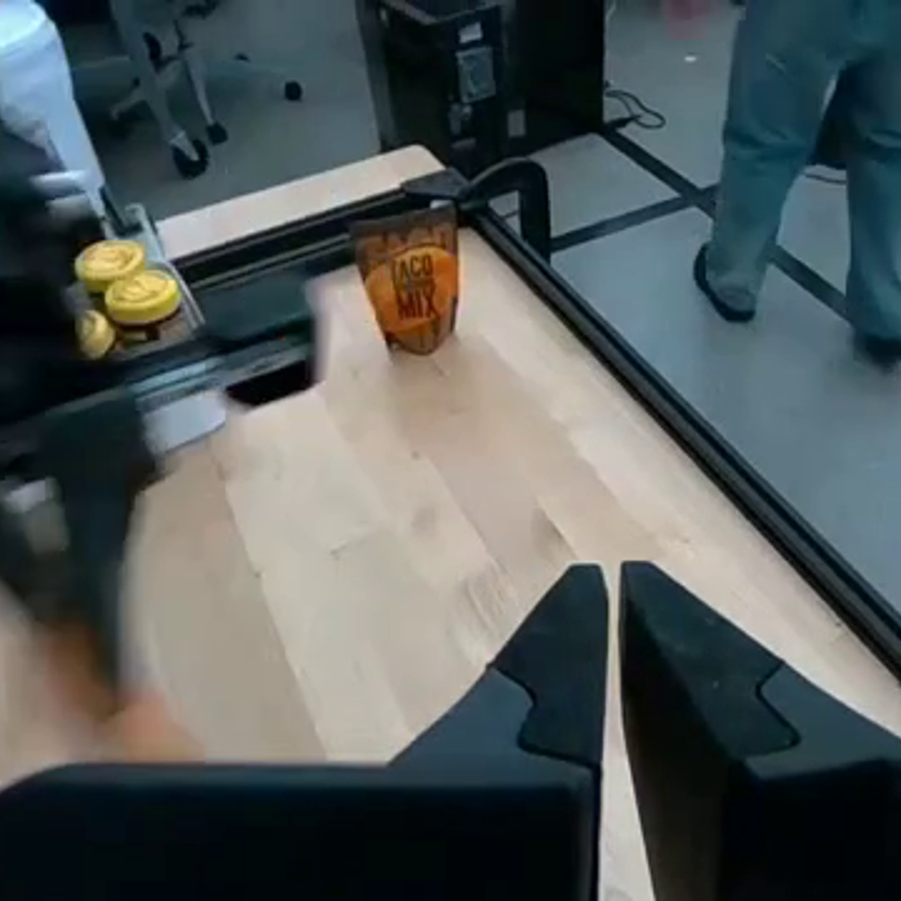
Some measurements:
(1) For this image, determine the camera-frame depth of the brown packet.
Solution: 60.5 centimetres
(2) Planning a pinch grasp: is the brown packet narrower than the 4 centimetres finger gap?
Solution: no
